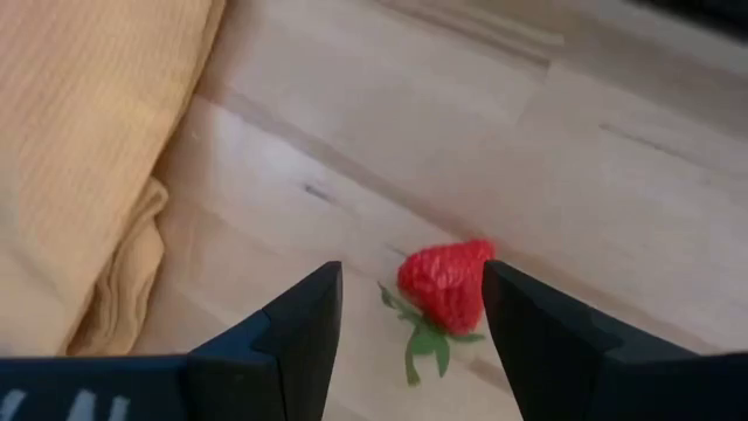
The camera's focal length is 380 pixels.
Query: My camera shows the folded yellow cloth at pixel column 81, row 152; should I move up or down in this frame to point straight at it?
Result: Up.
Query: In a straight line, how far is the red strawberry at pixel column 444, row 284 from the fingertips?
Result: 2.1 centimeters.
Query: Relative to my fingertips, how far to the side is the folded yellow cloth at pixel column 81, row 152?
Result: 12.9 centimeters to the left.
Query: distance camera the folded yellow cloth at pixel column 81, row 152
Result: 14.8 centimeters.
